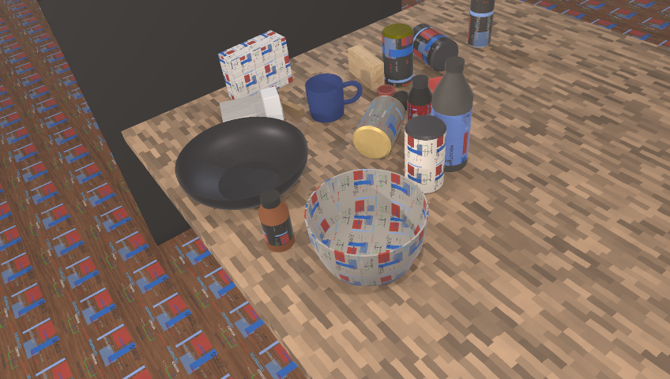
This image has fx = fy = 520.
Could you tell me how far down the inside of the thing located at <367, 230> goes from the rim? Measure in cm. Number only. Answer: 7.8
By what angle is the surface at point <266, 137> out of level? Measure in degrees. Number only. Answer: 41
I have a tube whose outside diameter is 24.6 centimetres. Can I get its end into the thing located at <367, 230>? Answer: No.
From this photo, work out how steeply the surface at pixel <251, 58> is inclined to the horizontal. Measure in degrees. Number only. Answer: 89
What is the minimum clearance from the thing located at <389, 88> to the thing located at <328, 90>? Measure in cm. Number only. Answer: 4.2
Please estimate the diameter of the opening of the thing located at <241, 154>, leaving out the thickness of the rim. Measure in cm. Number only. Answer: 23.1
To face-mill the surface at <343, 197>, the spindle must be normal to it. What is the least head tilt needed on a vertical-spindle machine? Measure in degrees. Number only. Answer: 79
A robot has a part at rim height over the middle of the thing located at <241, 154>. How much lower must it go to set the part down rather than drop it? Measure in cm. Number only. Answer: 6.0
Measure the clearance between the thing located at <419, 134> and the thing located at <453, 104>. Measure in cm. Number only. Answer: 0.9
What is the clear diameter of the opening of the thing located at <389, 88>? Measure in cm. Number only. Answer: 3.1
